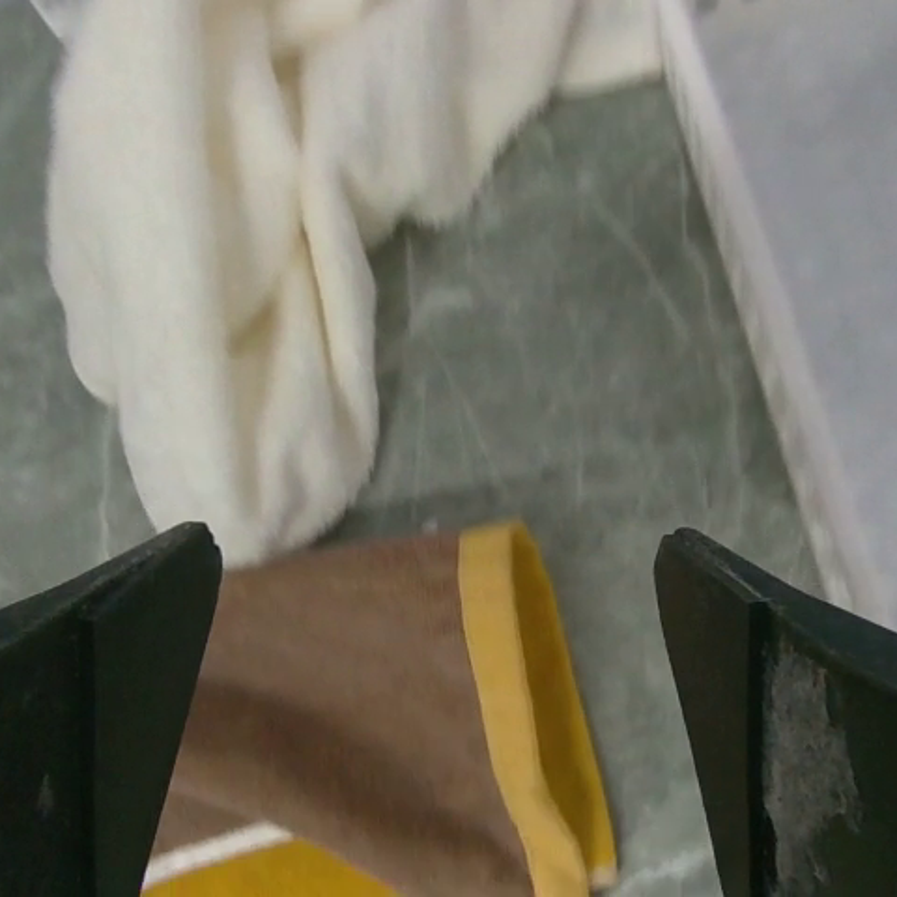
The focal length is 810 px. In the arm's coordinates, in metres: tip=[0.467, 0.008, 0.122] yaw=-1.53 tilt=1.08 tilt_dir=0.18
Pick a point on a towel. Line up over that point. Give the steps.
Towel: at (273, 126)
Spot straight below the gripper: (530, 568)
Error right in the image ≈ -0.066 m
Error up in the image ≈ 0.127 m
Image right, in the arm's axes = (cos(yaw), sin(yaw)) = (cos(-1.53), sin(-1.53)) = (0.041, -0.999)
Image up, in the arm's axes = (-sin(yaw), cos(yaw)) = (0.999, 0.041)
Move = error right · image right + error up · image up = -0.066 · (0.041, -0.999) + 0.127 · (0.999, 0.041) = (0.124, 0.071) m
Goal = tip + move = (0.467, 0.008) + (0.124, 0.071) = (0.591, 0.079) m
Length of the move = √(0.124² + 0.071²) = 0.143 m
Lined up already (within 0.02 m)? 0.143 ≥ 0.02, so no
